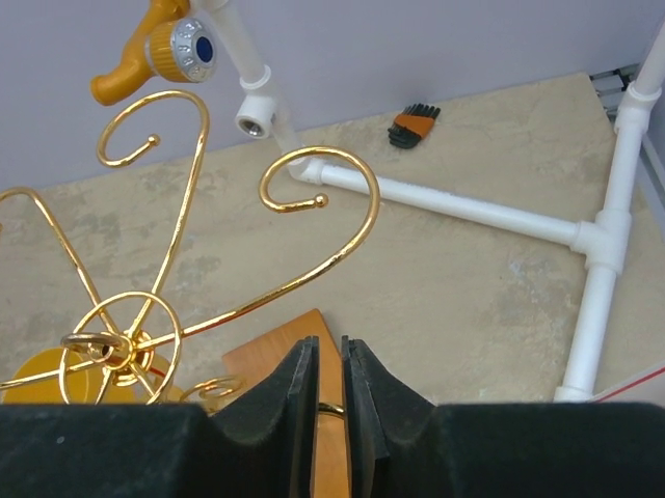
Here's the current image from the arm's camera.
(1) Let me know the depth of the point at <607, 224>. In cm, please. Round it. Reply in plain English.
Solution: 45 centimeters, roughly.
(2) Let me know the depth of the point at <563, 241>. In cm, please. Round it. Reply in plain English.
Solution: 47 centimeters, roughly.
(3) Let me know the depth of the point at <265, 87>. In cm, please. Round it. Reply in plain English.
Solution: 45 centimeters, roughly.
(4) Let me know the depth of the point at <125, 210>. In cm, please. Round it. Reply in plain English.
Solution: 65 centimeters, roughly.
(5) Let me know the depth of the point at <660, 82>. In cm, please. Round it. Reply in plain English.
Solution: 47 centimeters, roughly.
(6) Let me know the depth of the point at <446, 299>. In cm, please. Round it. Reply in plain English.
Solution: 49 centimeters, roughly.
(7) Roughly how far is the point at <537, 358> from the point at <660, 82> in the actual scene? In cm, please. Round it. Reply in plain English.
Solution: I get 32 centimeters.
